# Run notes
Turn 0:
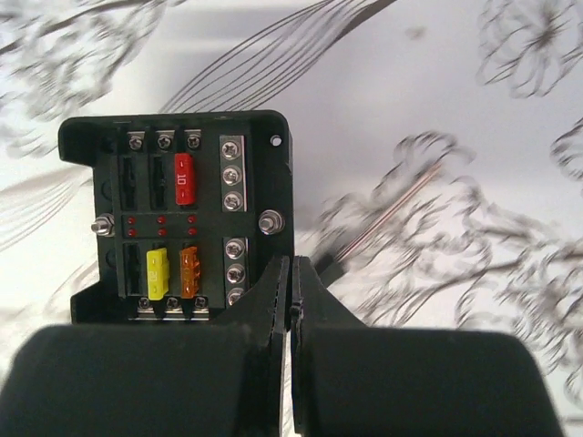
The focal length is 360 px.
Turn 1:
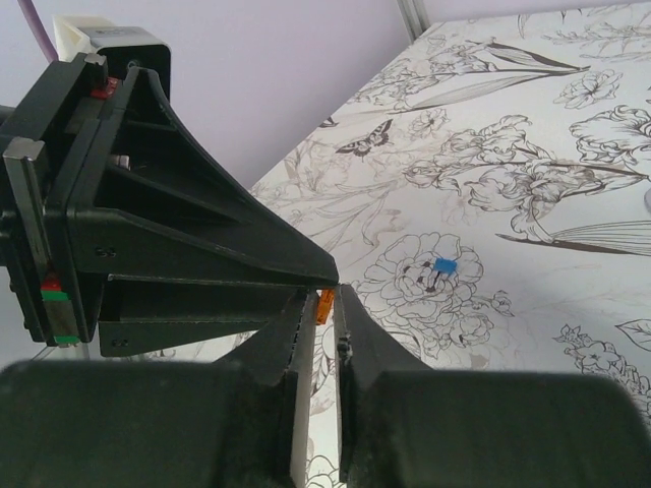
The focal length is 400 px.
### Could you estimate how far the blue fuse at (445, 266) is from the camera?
35.0 cm, roughly.

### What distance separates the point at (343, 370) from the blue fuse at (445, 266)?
~29.5 cm

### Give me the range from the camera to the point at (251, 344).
The camera is 8.9 cm from the point at (251, 344).

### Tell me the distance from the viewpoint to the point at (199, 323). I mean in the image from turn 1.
Looks like 14.1 cm.

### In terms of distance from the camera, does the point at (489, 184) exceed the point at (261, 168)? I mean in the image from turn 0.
yes

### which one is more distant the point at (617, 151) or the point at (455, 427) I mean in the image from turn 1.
The point at (617, 151) sits farther back.

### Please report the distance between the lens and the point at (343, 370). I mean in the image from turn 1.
7.3 cm from the camera.

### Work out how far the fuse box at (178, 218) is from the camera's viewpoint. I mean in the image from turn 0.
Looks like 15.3 cm.

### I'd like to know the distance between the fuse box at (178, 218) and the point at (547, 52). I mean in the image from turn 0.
Close to 19.0 cm.

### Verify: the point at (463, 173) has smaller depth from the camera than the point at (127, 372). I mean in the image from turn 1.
no

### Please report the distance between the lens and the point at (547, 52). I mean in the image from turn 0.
About 17.0 cm.

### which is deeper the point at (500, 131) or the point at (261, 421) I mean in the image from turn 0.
The point at (500, 131) is deeper.

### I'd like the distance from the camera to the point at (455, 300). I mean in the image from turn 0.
The camera is 19.3 cm from the point at (455, 300).

